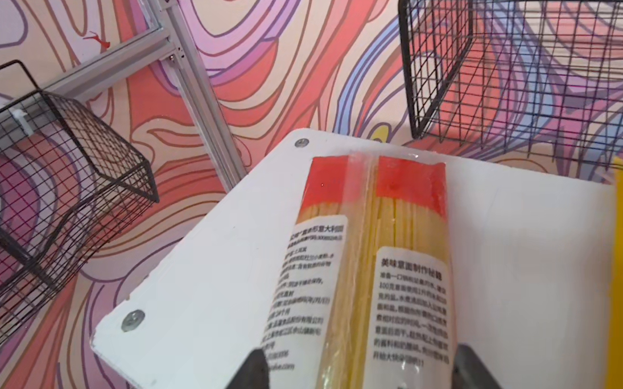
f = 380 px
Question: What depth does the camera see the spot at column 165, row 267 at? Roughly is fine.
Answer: 25 centimetres

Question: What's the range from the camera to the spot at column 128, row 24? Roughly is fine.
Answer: 53 centimetres

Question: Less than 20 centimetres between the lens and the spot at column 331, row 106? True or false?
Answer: False

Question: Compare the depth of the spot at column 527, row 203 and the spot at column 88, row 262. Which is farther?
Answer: The spot at column 88, row 262

